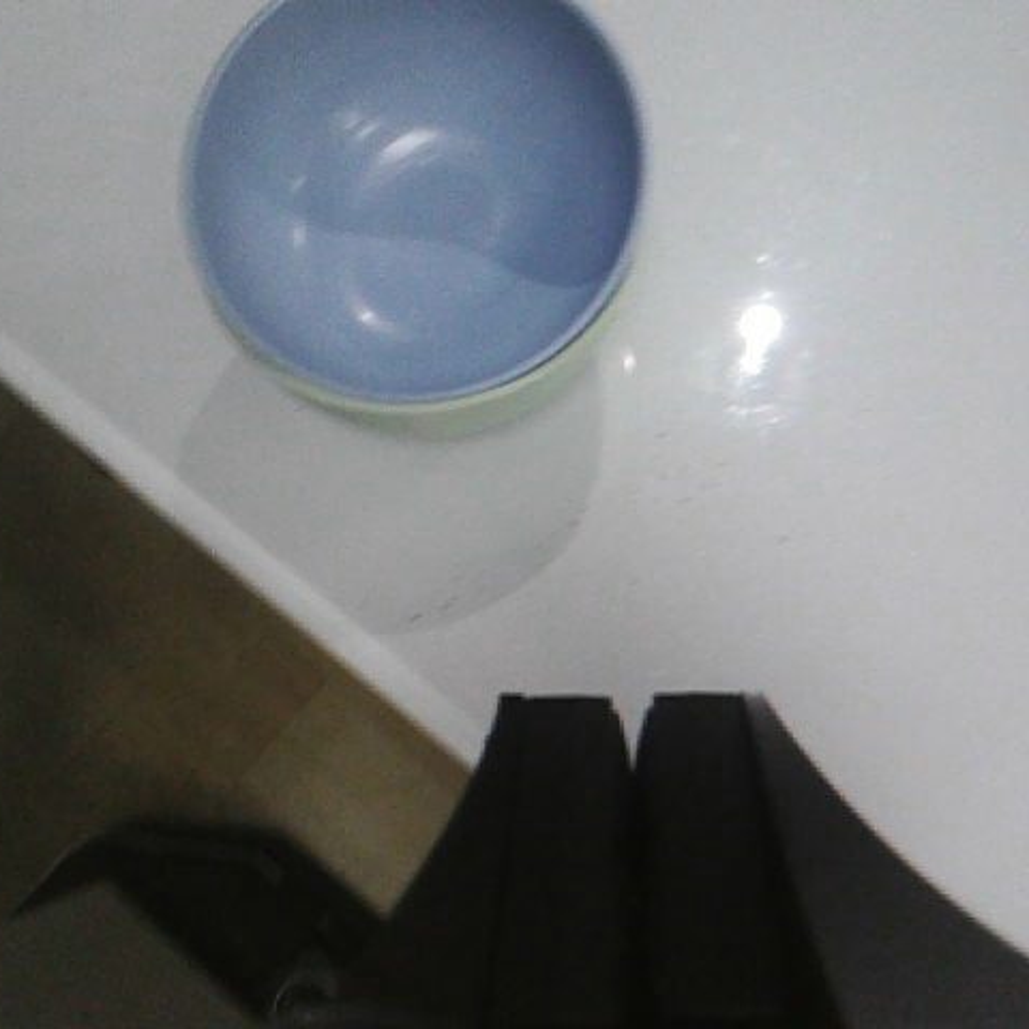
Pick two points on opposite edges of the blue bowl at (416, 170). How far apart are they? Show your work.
True size ≈ 13.2 cm
Edges: (185, 203), (637, 203)
Apparent size = 637 − 185 = 452 px
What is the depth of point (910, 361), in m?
0.372
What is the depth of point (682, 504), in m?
0.350
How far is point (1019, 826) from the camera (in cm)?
31.1
